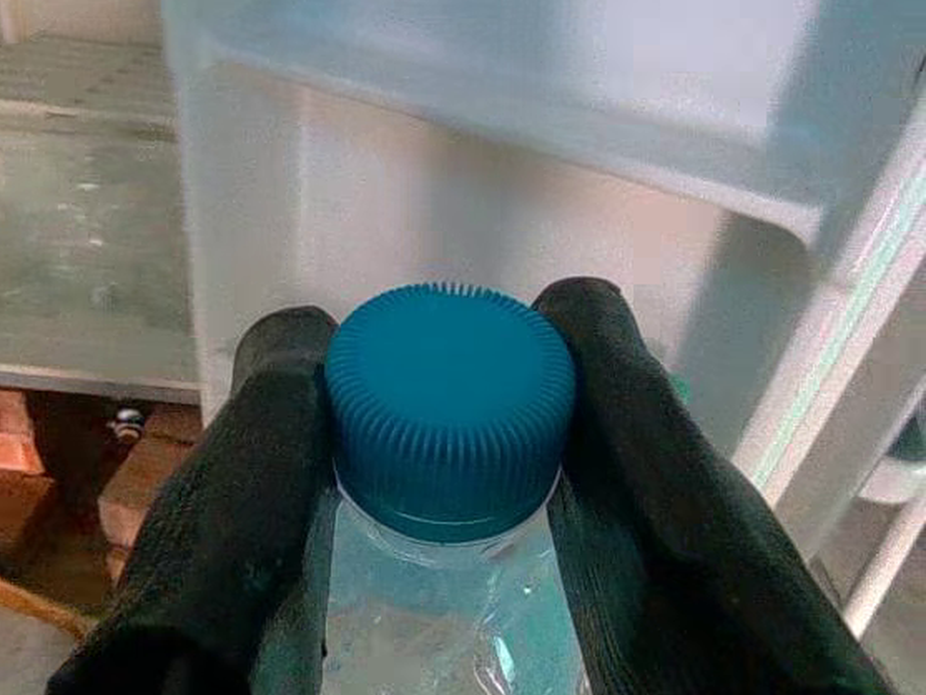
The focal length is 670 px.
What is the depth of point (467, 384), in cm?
7.6
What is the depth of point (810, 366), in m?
0.23
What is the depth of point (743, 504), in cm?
6.1
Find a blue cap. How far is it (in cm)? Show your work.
Location: (451, 378)
Edges: (449, 285), (449, 542)
Size in pixels = 542 - 285 = 257 px
True size ~ 3.2 cm
Distance = focal length * true size / size in pixels = 670 * 3.2 / 257 = 8.3 cm
